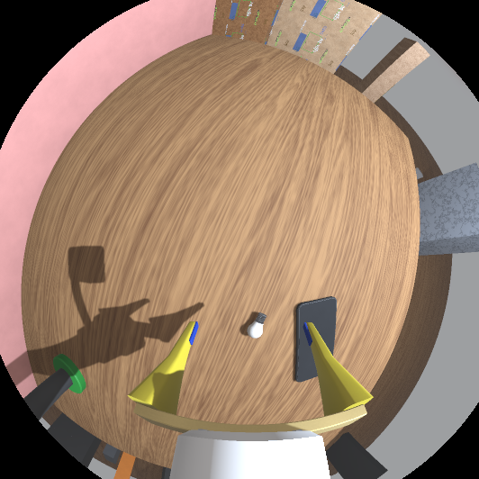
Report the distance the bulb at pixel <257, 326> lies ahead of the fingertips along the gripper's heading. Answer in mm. 71
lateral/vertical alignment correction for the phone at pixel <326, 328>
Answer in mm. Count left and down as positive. [-118, 107]
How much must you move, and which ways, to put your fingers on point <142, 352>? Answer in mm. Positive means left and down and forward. [160, 116, 35]
